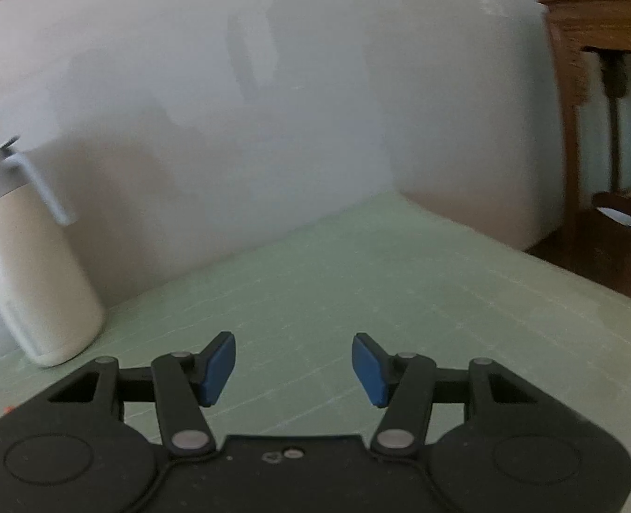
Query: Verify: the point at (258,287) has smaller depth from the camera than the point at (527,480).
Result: No
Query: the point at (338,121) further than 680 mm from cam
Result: No
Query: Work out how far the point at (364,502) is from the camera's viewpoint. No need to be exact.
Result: The depth is 42 mm.
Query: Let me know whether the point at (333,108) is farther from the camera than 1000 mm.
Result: No
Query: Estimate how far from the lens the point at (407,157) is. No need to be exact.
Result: Depth: 542 mm.
